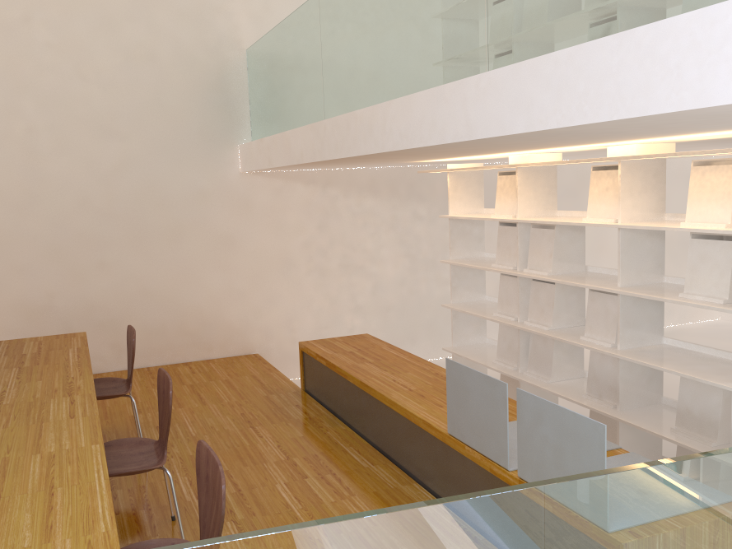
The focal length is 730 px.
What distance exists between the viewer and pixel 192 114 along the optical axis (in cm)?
587

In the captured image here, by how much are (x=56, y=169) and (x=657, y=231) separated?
4.26 m

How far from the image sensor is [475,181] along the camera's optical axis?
5421mm

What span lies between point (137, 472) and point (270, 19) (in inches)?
173

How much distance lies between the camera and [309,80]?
458 centimetres

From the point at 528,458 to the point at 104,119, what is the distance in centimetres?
441

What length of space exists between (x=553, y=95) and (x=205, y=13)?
4362 mm

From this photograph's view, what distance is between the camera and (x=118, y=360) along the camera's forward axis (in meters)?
5.83

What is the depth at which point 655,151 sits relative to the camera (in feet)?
12.0

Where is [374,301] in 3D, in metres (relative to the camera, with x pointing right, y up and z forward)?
(0.07, -0.25, 6.65)

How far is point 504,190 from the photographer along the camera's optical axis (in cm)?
477

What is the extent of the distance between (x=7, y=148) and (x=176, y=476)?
10.3 ft

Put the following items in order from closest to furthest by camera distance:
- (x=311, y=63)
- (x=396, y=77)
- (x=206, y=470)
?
(x=206, y=470) → (x=396, y=77) → (x=311, y=63)

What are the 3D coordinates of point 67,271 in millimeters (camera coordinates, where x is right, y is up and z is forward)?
(-2319, 26, 5618)

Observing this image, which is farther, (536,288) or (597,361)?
(536,288)

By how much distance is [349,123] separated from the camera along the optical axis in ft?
12.2

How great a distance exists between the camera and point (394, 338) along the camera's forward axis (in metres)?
6.77

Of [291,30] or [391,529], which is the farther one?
[291,30]

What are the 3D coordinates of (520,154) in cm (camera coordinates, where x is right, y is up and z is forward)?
(98, 76, 465)

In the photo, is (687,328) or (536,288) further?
(687,328)

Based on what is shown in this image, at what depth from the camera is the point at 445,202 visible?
683cm

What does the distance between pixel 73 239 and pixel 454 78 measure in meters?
3.79

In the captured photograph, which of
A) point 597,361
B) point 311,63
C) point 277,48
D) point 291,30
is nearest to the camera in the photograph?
point 597,361
